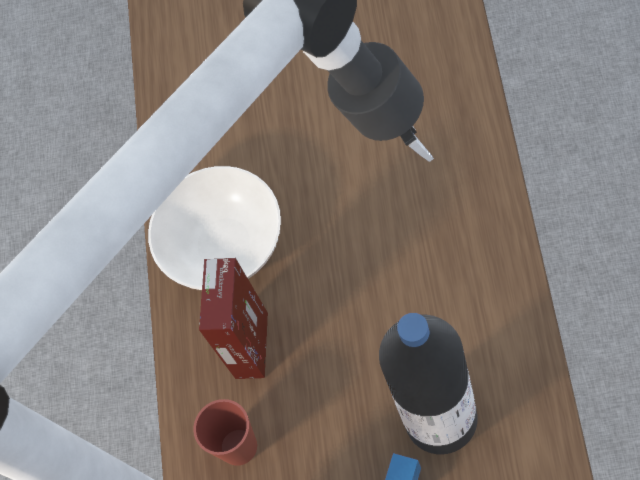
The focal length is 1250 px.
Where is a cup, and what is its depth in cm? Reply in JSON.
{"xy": [225, 432], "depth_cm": 152.9}
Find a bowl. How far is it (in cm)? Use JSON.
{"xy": [214, 224], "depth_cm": 166.2}
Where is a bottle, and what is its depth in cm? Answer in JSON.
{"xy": [429, 382], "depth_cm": 126.5}
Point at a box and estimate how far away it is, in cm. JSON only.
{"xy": [233, 318], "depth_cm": 141.8}
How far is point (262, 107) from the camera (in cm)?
173.1
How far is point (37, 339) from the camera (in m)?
0.83
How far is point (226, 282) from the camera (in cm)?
143.0
